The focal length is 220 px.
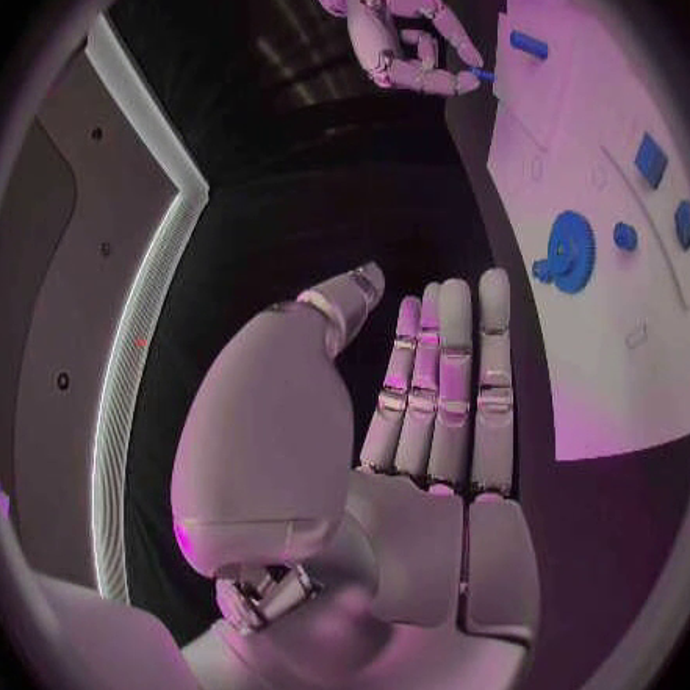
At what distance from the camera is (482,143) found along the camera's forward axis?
0.29 meters

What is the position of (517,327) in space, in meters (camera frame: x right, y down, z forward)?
(0.257, -0.022, 0.255)

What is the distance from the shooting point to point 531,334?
8.50 inches

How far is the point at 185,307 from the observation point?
888 mm

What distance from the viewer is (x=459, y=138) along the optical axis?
0.43 meters

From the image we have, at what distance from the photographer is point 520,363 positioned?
0.24 m

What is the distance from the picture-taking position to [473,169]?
377mm

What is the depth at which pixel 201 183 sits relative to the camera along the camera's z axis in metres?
1.12

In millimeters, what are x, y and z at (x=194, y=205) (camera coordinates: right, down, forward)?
(-1000, -743, 1096)

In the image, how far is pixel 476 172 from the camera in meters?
0.36

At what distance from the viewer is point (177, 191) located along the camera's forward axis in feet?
3.25

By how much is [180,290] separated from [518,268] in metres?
1.37

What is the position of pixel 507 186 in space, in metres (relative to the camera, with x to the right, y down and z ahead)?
(0.242, -0.191, 0.227)
